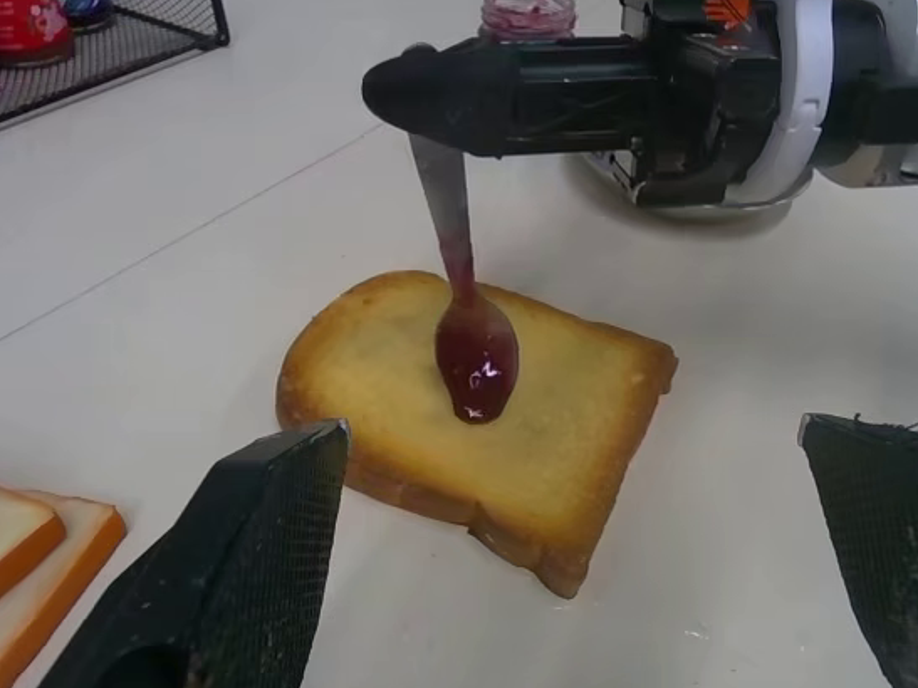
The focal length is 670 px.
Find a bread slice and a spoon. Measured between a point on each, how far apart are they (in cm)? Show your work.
Bread slice: at (529, 479), depth ≈ 21.4 cm
Spoon: at (477, 351), depth ≈ 22.8 cm
Difference in the image plane ≈ 4.5 cm
Depth difference = 22.8 − 21.4 = 1.4 cm
Total distance = √(difference in the image plane² + depth difference²) = √(4.5² + 1.4²) = 4.7 cm
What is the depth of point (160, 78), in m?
0.439
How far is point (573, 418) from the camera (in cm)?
23.4
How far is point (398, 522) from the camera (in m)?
0.230
